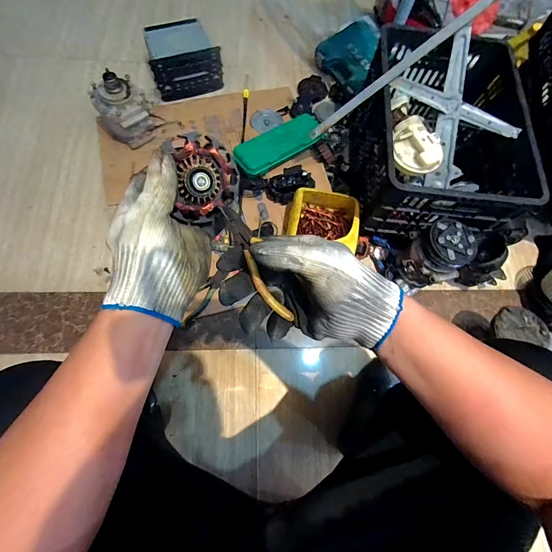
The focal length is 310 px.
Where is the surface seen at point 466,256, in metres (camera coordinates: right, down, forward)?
(0.417, -0.043, 0.685)

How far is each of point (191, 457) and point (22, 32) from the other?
1.52m

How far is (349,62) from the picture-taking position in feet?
3.39

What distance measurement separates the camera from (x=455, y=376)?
257 mm

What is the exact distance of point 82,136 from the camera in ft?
3.21

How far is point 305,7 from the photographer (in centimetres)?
122.3

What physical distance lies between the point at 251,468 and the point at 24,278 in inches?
28.58

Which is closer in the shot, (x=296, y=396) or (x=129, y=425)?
(x=129, y=425)

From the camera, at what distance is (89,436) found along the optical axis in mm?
211

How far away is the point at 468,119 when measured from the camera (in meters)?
0.72

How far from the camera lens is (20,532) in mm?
186

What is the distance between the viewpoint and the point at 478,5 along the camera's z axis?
59.0 cm

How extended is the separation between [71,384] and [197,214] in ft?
0.56

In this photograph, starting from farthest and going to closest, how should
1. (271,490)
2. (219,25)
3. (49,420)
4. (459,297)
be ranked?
1. (219,25)
2. (459,297)
3. (271,490)
4. (49,420)

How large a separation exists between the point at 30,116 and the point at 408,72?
3.751 ft

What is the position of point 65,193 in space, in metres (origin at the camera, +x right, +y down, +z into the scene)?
(-0.612, -0.241, 0.910)

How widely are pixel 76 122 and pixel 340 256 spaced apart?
1.11 m

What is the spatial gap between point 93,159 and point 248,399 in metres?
0.84

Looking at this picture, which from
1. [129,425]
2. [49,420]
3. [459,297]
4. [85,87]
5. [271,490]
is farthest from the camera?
[85,87]

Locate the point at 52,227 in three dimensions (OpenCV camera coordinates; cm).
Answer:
(-61.1, -13.3, 85.5)

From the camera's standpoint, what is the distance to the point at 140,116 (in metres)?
0.87

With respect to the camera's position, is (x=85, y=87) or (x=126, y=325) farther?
(x=85, y=87)

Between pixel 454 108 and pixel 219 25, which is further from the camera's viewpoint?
pixel 219 25
